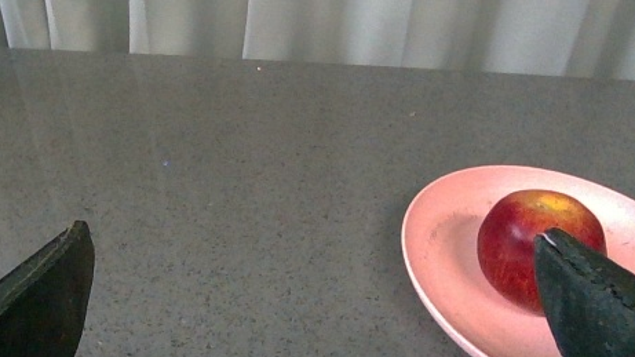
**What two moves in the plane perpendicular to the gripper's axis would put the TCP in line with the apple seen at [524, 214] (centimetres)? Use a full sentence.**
Aligning the claw with the apple seen at [524, 214] in the tool frame takes 16.8 centimetres to the right and 16.1 centimetres down.

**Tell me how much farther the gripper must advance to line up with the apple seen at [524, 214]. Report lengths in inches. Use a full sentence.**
The remaining forward travel before the fingers are even with the apple seen at [524, 214] is 8.2 inches.

